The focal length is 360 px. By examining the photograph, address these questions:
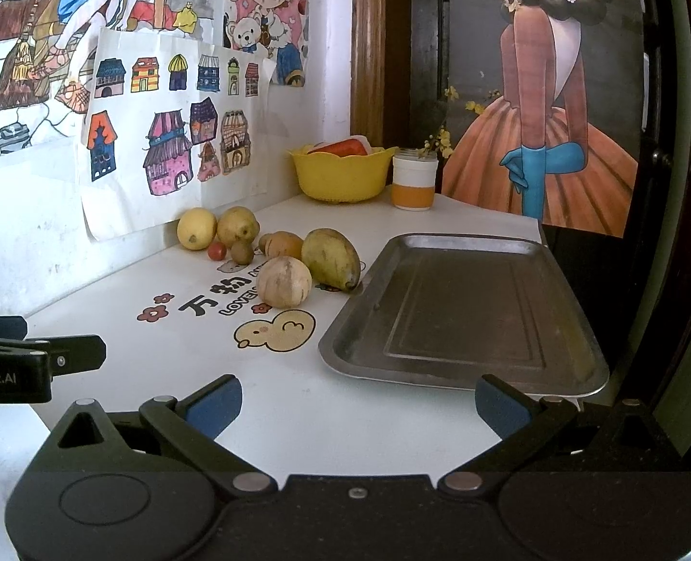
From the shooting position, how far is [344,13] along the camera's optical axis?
66.9 cm

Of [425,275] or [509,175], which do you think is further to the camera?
[509,175]

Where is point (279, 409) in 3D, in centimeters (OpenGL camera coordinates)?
(-4.1, -7.9, -21.1)

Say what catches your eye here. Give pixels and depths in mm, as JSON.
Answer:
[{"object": "yellow lemon", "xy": [196, 228], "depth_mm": 434}, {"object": "pale round melon", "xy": [284, 282], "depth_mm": 312}, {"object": "metal tray", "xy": [465, 316], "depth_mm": 307}, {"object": "green-yellow mango", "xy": [330, 258], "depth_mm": 342}]

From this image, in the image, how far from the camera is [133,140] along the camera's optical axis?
369 millimetres

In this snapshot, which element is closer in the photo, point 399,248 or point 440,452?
point 440,452

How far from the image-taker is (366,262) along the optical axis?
426mm

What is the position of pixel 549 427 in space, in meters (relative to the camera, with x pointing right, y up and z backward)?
(0.047, -0.034, -0.068)

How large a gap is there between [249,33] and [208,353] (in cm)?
53.9

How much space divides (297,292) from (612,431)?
27.6cm

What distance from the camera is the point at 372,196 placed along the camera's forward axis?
674mm

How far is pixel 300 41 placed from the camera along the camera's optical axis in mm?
627

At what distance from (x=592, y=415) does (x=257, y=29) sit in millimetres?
687

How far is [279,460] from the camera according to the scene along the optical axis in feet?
0.574

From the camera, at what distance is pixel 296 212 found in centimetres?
62.6

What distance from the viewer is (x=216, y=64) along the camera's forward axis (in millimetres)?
454

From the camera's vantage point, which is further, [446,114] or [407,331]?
[446,114]

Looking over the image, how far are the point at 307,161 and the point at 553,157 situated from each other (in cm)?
69.4
